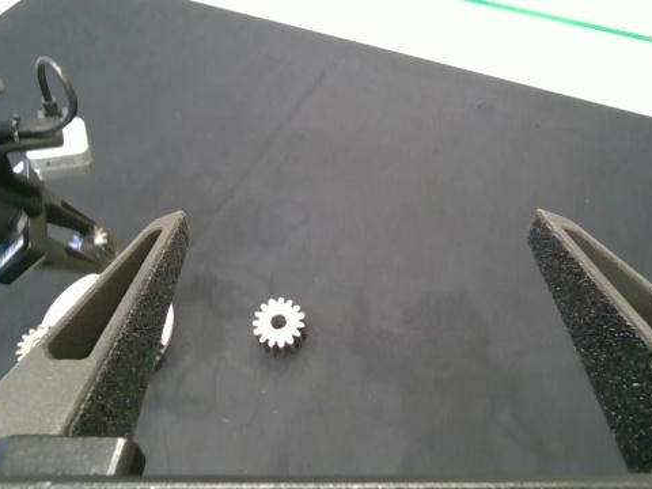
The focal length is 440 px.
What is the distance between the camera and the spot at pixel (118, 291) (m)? About 0.095 meters
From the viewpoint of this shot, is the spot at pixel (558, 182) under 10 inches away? No
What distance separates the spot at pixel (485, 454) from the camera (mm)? About 393 millimeters
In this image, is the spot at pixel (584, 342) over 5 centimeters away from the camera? Yes
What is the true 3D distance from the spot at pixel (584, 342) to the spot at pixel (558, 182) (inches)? About 20.3 inches
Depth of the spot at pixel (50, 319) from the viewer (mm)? About 466 millimeters
